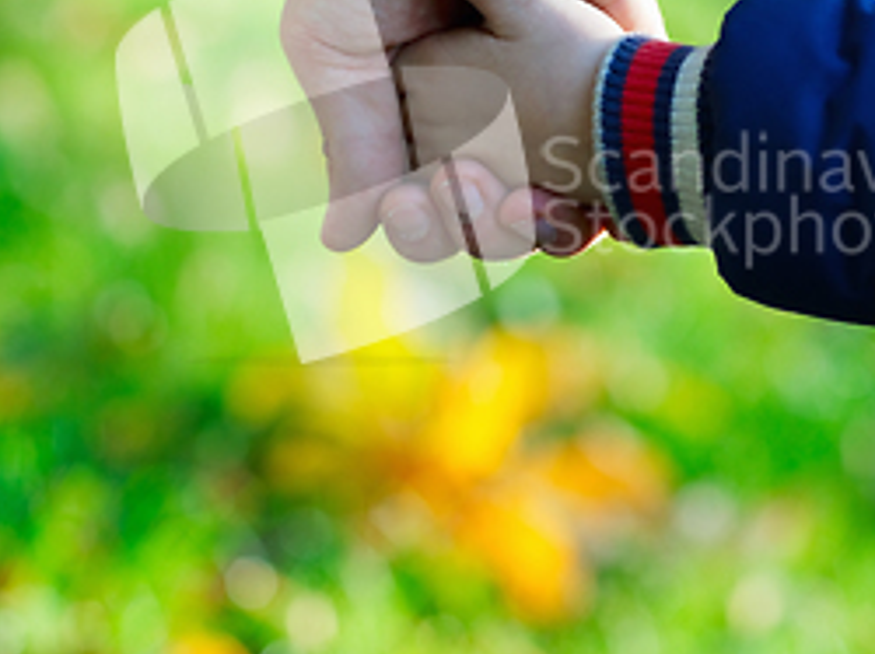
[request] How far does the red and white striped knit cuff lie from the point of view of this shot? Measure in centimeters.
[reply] 77.8 centimetres or so.
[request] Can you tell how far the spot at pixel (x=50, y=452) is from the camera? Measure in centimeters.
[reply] Approximately 95.3 centimetres.
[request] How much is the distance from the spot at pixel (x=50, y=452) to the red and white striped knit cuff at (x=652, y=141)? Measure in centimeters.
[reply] roughly 28.8 centimetres
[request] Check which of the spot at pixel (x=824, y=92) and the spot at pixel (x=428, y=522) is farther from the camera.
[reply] The spot at pixel (x=428, y=522) is more distant.
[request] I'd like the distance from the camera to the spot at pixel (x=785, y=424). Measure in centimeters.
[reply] Approximately 104.3 centimetres.
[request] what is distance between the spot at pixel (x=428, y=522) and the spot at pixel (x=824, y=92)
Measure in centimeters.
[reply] The distance is about 29.9 centimetres.
